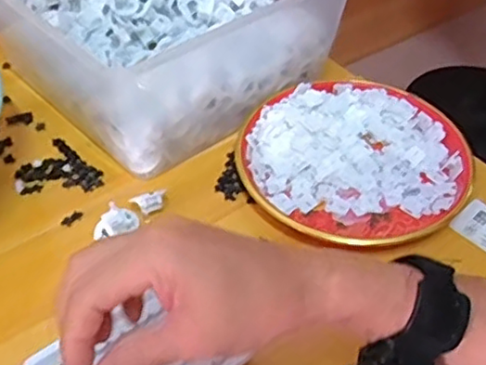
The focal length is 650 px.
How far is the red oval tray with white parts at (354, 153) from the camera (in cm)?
63.9
